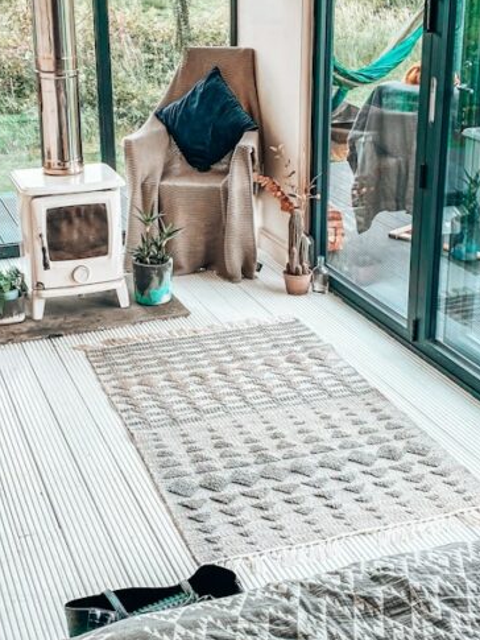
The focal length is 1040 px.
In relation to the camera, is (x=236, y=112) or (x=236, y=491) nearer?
(x=236, y=491)

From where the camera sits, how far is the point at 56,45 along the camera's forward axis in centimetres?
449

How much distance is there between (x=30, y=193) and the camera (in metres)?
4.48

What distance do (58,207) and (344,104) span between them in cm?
137

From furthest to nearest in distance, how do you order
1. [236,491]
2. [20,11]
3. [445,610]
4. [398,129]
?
[20,11] → [398,129] → [236,491] → [445,610]

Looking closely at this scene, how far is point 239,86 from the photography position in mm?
5370

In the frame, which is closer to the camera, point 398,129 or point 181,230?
point 398,129

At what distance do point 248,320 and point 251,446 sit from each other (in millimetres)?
1180

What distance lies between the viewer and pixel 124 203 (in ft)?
18.1

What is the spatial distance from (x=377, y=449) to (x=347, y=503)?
358 millimetres

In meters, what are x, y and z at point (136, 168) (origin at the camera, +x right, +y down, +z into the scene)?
(-0.50, -0.74, 4.98)

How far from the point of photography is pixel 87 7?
524 centimetres

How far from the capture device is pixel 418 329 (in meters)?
4.29

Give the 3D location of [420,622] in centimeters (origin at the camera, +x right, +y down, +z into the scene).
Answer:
(29, 48, 170)

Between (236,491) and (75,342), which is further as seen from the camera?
(75,342)

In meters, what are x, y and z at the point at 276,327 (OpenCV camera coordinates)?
(0.16, 0.03, 4.57)

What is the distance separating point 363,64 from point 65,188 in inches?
55.5

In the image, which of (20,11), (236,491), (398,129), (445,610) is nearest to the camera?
(445,610)

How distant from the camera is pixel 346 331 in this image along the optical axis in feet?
14.9

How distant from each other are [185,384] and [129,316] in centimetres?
78

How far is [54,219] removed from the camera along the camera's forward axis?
4.58 m

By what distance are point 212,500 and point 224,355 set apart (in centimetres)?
112

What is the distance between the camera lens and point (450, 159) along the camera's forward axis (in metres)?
3.90
